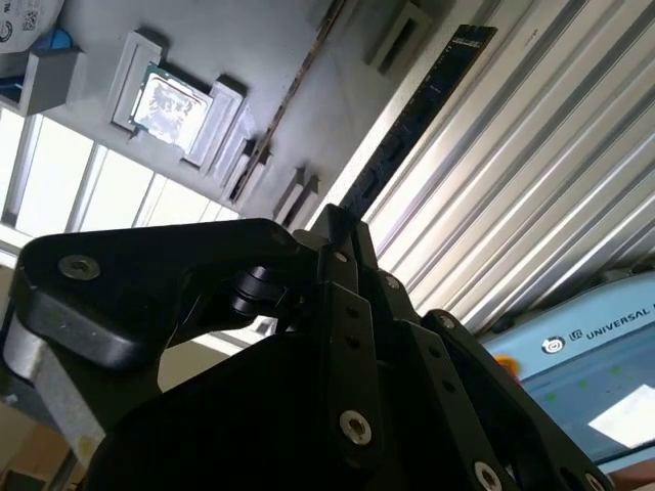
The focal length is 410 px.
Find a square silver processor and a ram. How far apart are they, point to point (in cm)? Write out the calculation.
Square silver processor: at (169, 101), depth ~ 22.4 cm
Ram: at (415, 117), depth ~ 14.3 cm
Difference across the image ~ 12.4 cm
Depth difference = 22.4 - 14.3 = 8.1 cm
Straight-line distance = sqrt(difference across the image**2 + depth difference**2) = sqrt(12.4**2 + 8.1**2) = 14.8 cm
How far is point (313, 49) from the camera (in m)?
0.221
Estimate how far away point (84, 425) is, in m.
0.061
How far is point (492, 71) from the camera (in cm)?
23.7
